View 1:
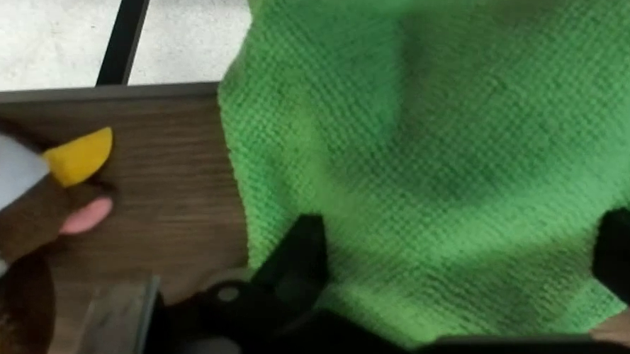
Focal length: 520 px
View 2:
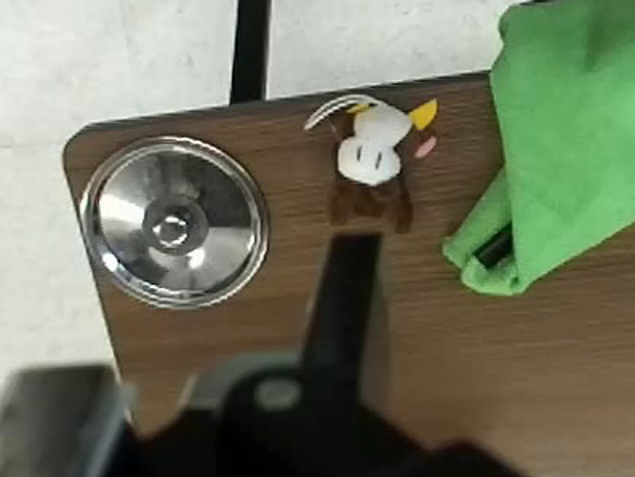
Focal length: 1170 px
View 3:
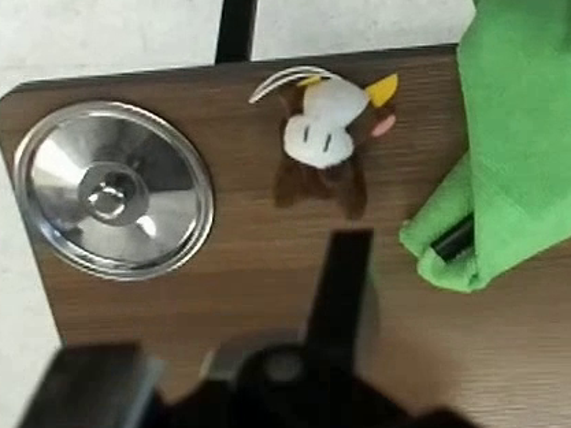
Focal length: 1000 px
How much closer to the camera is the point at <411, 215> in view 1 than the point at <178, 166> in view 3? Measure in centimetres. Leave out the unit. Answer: 38.7
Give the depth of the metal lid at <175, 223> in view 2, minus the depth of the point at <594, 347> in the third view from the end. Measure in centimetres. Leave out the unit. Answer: 55.9
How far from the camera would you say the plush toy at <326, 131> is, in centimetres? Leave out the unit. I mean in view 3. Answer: 45.6
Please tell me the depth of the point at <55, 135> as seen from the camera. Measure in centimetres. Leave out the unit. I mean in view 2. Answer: 149.7
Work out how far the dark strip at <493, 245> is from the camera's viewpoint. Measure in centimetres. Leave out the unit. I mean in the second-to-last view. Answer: 60.4
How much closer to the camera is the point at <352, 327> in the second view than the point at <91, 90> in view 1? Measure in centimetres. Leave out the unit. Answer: 2.5
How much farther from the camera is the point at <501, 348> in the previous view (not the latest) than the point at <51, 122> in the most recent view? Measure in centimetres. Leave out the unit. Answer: 12.1
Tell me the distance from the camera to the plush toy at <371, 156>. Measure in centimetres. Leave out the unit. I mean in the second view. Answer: 59.1
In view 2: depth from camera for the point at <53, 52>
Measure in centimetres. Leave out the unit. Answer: 145.7
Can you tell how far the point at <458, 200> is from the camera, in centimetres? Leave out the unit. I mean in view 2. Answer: 61.8
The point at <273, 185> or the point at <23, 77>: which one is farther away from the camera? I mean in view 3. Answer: point at <23, 77>
